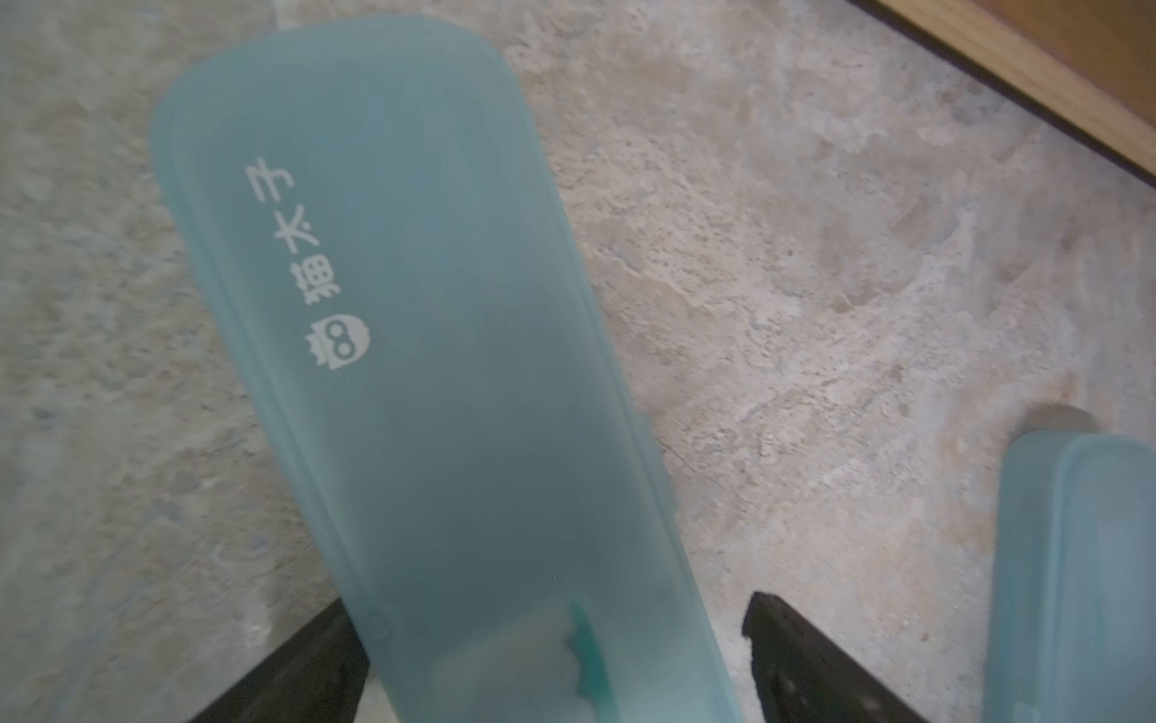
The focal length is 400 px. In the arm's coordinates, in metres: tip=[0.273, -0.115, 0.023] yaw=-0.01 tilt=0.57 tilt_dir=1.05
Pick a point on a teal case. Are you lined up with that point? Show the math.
Teal case: pixel (351, 167)
Spot straight below the gripper: (547, 577)
Gap right in the picture: about -0.049 m
Gap up in the picture: about 0.100 m
Picture right, in the arm's axes = (cos(yaw), sin(yaw)) = (cos(-0.01), sin(-0.01)) = (1.000, -0.010)
Picture up, in the arm's axes = (-sin(yaw), cos(yaw)) = (0.010, 1.000)
Move = gap right * picture right + gap up * picture up = -0.049 * (1.000, -0.010) + 0.100 * (0.010, 1.000) = (-0.048, 0.100) m
New position = tip + move = (0.273, -0.115) + (-0.048, 0.100) = (0.225, -0.015) m
Distance to move = sqrt((-0.048)^2 + 0.100^2) = 0.111 m
Lined up (within 0.02 m)? 0.111 >= 0.02, so no
